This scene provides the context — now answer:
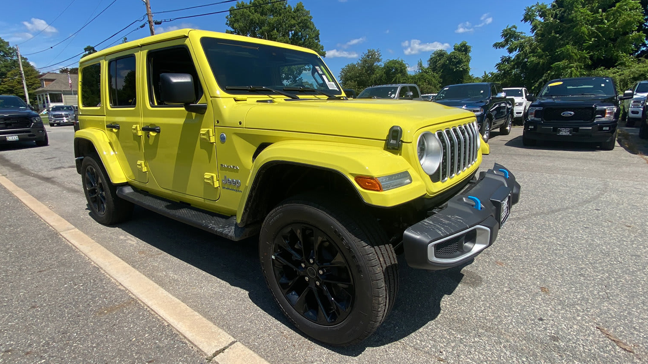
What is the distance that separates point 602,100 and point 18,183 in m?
12.5

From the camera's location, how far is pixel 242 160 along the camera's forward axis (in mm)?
2571

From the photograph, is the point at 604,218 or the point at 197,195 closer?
the point at 197,195

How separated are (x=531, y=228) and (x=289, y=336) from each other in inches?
117

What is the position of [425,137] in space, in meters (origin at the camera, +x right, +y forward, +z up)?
(0.59, 2.13, 0.26)

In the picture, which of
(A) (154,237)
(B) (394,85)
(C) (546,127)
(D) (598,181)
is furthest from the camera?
(B) (394,85)

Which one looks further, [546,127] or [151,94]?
[546,127]

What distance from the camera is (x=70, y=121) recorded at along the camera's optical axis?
86.7 ft

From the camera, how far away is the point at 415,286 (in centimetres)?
285

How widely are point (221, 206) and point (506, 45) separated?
25.7 metres

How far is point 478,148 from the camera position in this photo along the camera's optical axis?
298 cm

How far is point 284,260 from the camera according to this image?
2.32 metres

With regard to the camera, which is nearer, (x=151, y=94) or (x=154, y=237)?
(x=151, y=94)

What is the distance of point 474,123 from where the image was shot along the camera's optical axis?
2.91 metres

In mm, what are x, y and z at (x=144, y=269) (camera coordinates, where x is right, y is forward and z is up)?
(-1604, 3238, -781)

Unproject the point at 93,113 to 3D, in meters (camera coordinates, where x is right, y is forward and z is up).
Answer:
(-2.76, 4.31, 0.82)

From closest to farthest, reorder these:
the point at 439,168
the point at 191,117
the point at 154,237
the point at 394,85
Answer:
the point at 439,168 → the point at 191,117 → the point at 154,237 → the point at 394,85

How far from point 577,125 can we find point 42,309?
10.1 m

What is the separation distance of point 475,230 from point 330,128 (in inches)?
39.7

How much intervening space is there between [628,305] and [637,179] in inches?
177

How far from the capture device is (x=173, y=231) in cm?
417

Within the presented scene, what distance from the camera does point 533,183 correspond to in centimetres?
578

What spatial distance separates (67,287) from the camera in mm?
2943
